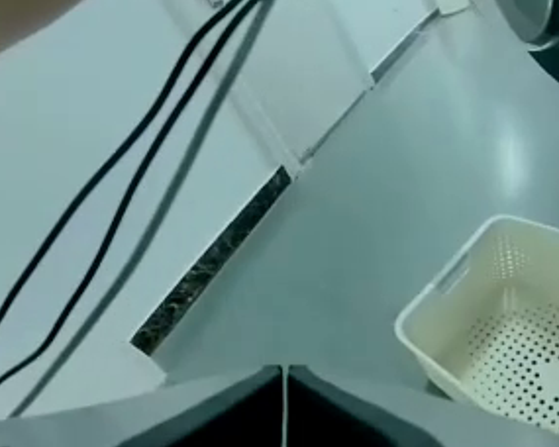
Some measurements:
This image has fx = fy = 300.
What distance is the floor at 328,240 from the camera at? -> 34.5 inches
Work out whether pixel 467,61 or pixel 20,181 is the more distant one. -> Pixel 467,61
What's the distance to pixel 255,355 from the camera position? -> 26.9 inches
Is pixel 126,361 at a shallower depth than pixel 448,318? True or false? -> False
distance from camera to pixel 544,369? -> 11.8 inches
